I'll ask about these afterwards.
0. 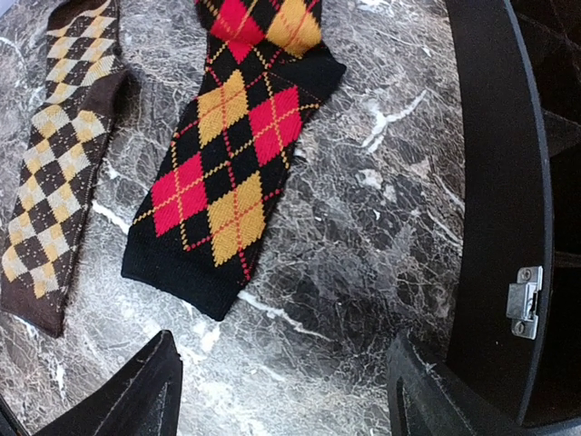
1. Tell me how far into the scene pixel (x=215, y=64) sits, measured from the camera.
Approx. 19.3 cm.
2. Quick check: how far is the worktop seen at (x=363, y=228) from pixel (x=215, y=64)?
Approx. 14.6 cm.
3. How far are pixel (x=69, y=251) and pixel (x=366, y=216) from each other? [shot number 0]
Approx. 19.2 cm.
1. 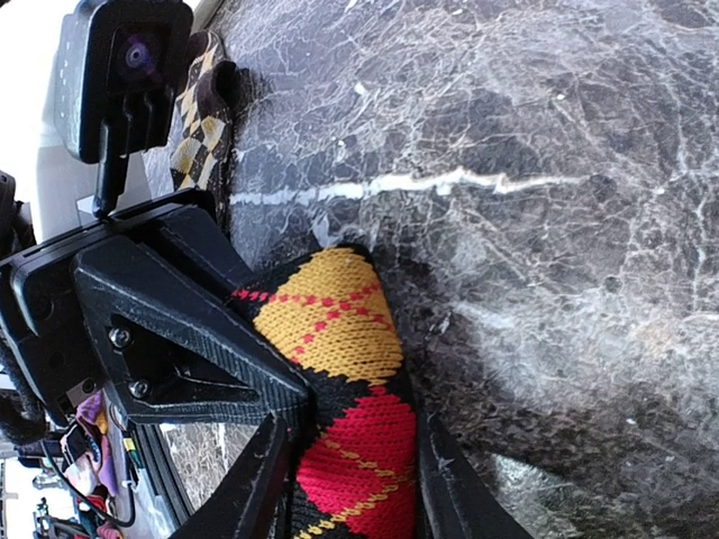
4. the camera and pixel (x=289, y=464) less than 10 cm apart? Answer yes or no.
Yes.
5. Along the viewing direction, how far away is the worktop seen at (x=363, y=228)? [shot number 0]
Approx. 17.8 cm.
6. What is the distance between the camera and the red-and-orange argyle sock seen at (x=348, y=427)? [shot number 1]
Approx. 7.4 cm.
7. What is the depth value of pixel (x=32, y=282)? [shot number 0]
Approx. 16.9 cm.
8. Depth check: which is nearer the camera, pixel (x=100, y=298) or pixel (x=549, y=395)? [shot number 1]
Pixel (x=549, y=395).
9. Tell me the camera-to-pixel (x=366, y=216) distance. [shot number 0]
Approx. 18.0 cm.
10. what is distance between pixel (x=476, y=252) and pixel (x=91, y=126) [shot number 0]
Approx. 26.7 cm.
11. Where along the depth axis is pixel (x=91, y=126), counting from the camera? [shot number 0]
Approx. 19.0 cm.
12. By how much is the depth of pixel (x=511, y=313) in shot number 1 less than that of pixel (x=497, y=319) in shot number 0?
4.0 cm.
